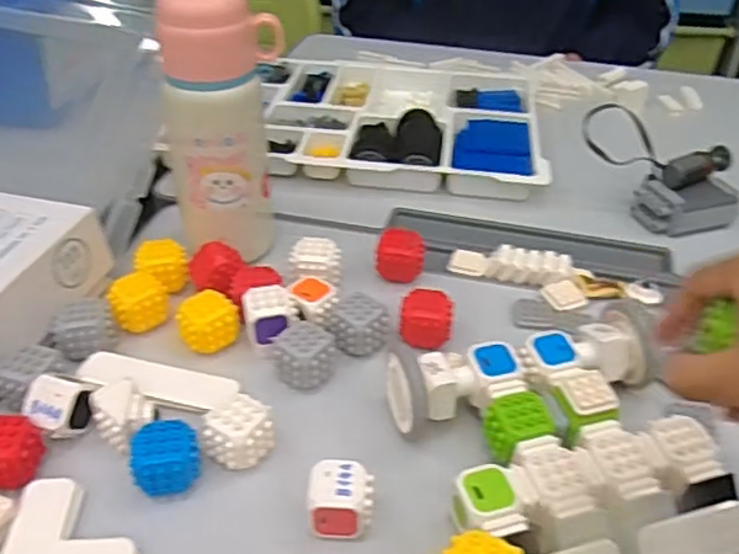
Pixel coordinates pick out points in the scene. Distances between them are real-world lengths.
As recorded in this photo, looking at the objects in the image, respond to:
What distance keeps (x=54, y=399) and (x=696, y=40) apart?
2.22m

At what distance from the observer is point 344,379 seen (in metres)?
0.50

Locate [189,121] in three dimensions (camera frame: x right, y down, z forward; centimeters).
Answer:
(-12.6, -10.9, 51.8)

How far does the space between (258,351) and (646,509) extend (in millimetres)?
262

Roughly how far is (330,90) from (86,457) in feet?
1.71

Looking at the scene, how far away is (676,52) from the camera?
2.21 metres

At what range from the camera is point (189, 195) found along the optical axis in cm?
56.0

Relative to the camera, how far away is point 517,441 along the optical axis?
0.42 m

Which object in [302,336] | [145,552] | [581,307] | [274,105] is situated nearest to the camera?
[145,552]

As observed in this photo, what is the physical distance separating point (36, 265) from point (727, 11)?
2.14 m

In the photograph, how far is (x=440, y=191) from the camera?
70.3cm

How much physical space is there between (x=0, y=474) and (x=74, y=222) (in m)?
0.19

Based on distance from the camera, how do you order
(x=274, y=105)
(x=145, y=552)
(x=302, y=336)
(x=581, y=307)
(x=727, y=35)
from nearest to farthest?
(x=145, y=552)
(x=302, y=336)
(x=581, y=307)
(x=274, y=105)
(x=727, y=35)

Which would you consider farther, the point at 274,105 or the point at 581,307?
the point at 274,105

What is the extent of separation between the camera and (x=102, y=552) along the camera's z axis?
15.12 inches

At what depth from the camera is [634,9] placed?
4.002ft

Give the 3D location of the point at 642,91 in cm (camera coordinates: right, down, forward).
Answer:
(31.1, -21.2, 84.7)

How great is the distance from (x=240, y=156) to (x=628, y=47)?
925 mm

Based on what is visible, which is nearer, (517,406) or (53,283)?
(517,406)

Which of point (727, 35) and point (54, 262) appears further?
point (727, 35)

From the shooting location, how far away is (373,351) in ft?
1.69

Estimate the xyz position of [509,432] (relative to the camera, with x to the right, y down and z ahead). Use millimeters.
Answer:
(79, 88, 421)

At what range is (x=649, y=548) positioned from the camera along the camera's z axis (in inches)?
15.16
